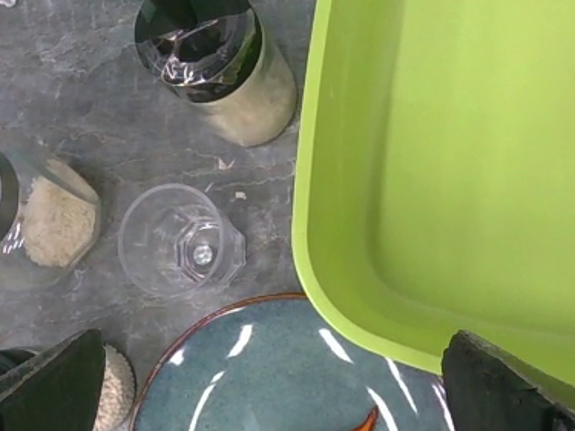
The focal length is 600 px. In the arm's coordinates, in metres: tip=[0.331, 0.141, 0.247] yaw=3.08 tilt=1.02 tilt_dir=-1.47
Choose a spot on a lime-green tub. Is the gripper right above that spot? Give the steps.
Lime-green tub: pixel (528, 132)
Going straight down, the gripper lands at: (349, 344)
Gap right in the image ≈ 0.101 m
Gap up in the image ≈ 0.125 m
Image right, in the arm's axes = (cos(yaw), sin(yaw)) = (cos(3.08), sin(3.08)) = (-0.998, 0.062)
Image up, in the arm's axes = (-sin(yaw), cos(yaw)) = (-0.062, -0.998)
Move = gap right · image right + gap up · image up = 0.101 · (-0.998, 0.062) + 0.125 · (-0.062, -0.998) = (-0.109, -0.118) m
New position = tip + move = (0.331, 0.141) + (-0.109, -0.118) = (0.222, 0.023) m
Length of the move = √((-0.109)² + (-0.118)²) = 0.161 m
Lined up (within 0.02 m)? 0.161 ≥ 0.02, so no
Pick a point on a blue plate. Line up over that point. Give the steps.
Blue plate: pixel (206, 410)
Going straight down, the gripper lands at: (349, 344)
Gap right in the image ≈ -0.102 m
Gap up in the image ≈ -0.041 m
Image right, in the arm's axes = (cos(yaw), sin(yaw)) = (cos(3.08), sin(3.08)) = (-0.998, 0.062)
Image up, in the arm's axes = (-sin(yaw), cos(yaw)) = (-0.062, -0.998)
Move = gap right · image right + gap up · image up = -0.102 · (-0.998, 0.062) + (-0.041) · (-0.062, -0.998) = (0.104, 0.035) m
New position = tip + move = (0.331, 0.141) + (0.104, 0.035) = (0.435, 0.176) m
Length of the move = √(0.104² + 0.035²) = 0.110 m
Already lined up (within 0.02 m)? 0.110 ≥ 0.02, so no
